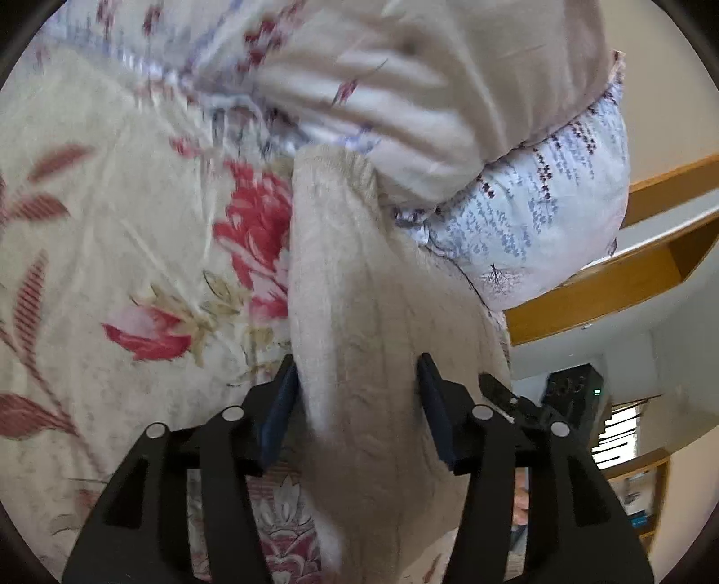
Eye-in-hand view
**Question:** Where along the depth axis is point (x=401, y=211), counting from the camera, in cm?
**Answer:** about 23.8 cm

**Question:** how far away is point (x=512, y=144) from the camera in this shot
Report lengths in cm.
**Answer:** about 21.4 cm

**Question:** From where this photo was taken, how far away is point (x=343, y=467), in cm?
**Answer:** about 8.7 cm

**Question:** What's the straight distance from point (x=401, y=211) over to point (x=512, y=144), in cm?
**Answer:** about 14.0 cm

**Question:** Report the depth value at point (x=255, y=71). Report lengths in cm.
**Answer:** about 10.0 cm

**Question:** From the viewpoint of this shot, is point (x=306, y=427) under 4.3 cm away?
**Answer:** no

